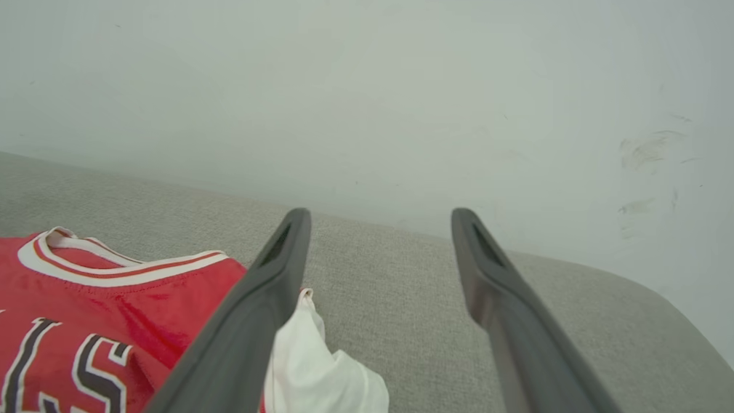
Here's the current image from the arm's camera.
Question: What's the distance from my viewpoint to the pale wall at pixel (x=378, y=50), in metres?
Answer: 0.506 metres

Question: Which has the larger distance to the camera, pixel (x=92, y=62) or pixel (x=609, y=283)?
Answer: Pixel (x=92, y=62)

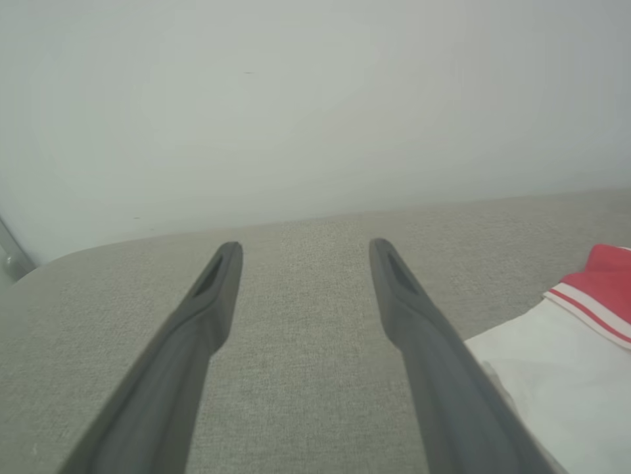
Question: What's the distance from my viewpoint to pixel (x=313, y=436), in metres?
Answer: 0.183 metres

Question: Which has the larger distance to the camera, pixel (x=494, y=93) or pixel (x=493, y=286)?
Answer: Pixel (x=494, y=93)

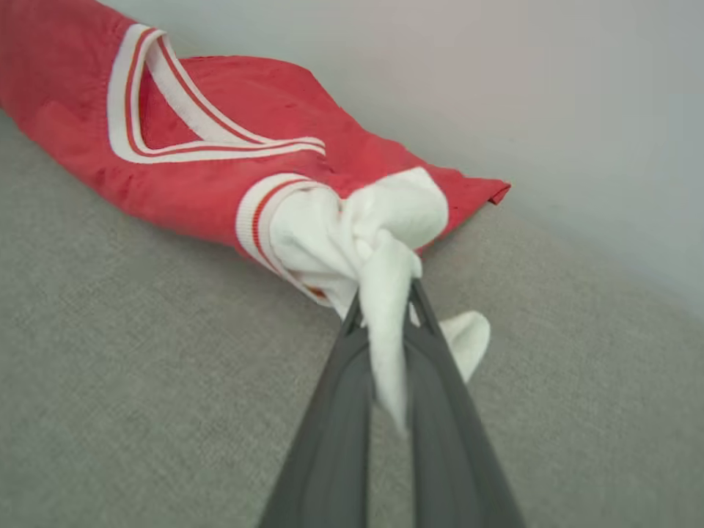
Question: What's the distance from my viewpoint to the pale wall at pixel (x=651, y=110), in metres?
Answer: 0.316 metres

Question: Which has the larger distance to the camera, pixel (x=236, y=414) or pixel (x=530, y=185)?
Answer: Pixel (x=530, y=185)

